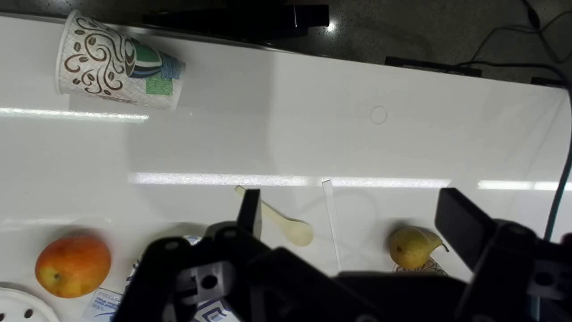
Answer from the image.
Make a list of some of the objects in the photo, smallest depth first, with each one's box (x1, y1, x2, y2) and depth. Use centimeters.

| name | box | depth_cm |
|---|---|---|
| patterned paper cup | [55, 10, 185, 110] | 31.7 |
| yellow green pear | [388, 226, 449, 270] | 50.6 |
| wooden spoon | [235, 186, 314, 246] | 50.7 |

